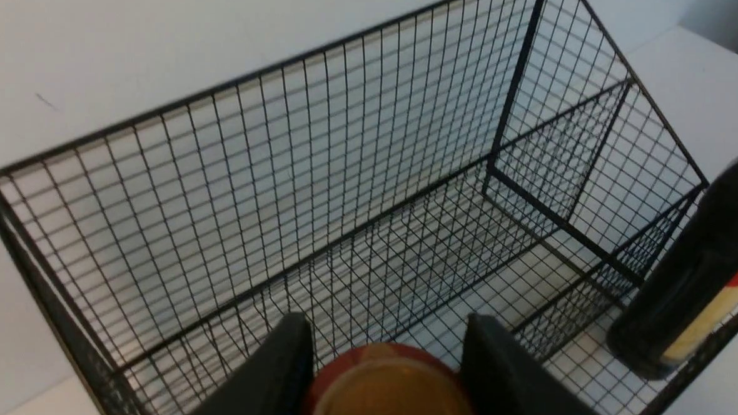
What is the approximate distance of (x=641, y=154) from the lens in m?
0.629

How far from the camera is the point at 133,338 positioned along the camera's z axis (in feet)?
1.414

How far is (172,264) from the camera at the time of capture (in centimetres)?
39.8

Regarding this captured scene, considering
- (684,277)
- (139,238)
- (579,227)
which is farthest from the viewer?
(579,227)

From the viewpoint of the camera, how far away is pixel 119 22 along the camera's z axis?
0.920 ft

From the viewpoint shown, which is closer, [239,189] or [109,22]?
[109,22]

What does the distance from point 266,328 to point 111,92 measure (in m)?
0.232

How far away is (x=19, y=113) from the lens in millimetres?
276

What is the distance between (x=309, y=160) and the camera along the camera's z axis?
0.439 meters

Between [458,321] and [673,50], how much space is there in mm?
544

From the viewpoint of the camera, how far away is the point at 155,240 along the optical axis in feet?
1.256

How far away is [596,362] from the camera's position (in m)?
0.450

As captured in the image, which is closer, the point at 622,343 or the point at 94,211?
the point at 94,211

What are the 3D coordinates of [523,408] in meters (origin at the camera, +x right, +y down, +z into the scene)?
(0.022, 0.028, 0.079)

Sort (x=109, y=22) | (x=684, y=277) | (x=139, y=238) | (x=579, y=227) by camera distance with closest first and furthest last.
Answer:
(x=109, y=22), (x=684, y=277), (x=139, y=238), (x=579, y=227)

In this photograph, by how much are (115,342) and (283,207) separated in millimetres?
161

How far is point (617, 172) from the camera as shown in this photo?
60.9cm

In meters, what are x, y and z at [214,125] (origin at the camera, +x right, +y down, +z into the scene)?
(-0.095, -0.050, 0.351)

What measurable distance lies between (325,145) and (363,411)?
1.170 feet

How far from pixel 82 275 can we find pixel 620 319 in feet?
1.163

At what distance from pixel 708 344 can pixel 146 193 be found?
35.9cm

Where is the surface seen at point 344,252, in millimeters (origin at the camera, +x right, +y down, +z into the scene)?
(-23, 41, 517)
